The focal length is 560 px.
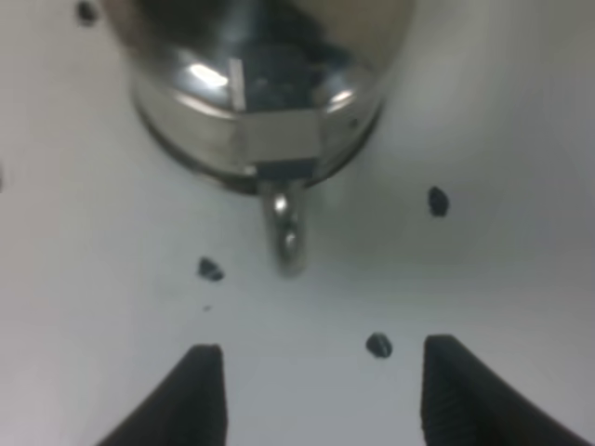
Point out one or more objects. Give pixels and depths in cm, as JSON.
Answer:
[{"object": "teapot", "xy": [261, 92], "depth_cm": 12.5}]

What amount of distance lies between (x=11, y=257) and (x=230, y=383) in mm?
93

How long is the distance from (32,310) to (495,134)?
7.47 inches

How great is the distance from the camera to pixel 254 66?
123 millimetres

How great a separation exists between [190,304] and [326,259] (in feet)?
0.180

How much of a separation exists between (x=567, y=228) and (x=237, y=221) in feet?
0.431

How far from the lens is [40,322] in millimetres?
211

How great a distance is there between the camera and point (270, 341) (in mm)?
218

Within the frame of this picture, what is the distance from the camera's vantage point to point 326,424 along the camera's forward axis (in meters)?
0.219

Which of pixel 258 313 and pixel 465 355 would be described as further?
pixel 258 313

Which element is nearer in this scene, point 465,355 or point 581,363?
point 465,355

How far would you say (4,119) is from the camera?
0.691 feet

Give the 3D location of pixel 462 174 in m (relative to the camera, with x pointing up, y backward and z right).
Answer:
(0.020, -0.225, 0.064)

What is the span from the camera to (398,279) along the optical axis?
0.729 ft

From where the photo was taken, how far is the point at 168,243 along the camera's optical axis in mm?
215

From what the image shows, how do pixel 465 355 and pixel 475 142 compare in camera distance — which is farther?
pixel 475 142

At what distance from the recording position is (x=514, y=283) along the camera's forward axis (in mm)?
226

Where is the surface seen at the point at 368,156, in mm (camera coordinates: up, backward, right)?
(26, -222, 27)
